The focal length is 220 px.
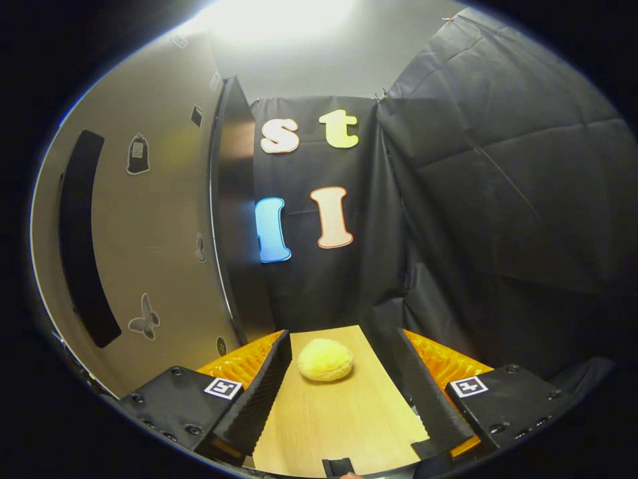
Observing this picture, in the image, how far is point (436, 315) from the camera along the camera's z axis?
681mm

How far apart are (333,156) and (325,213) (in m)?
0.311

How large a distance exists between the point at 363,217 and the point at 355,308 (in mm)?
476

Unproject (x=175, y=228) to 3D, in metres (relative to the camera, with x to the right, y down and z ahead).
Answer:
(-0.182, -0.017, 0.224)

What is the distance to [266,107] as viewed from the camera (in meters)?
0.892

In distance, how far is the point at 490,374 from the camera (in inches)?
2.03

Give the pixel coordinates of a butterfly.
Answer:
[145, 319]

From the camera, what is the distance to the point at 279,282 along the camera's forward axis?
2.870 feet

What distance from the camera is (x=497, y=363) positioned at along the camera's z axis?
345 millimetres

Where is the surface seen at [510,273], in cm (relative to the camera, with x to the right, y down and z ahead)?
(45.3, 9.1, 34.9)

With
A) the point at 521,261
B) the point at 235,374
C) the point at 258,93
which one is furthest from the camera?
the point at 258,93

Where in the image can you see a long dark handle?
[82, 239]

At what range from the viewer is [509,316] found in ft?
1.134

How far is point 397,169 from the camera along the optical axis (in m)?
0.860

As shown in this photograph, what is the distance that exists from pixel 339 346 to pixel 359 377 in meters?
0.117

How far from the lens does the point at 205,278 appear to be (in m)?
0.285

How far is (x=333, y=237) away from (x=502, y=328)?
2.457 feet

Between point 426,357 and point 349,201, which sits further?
point 349,201

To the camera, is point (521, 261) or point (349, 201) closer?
point (521, 261)
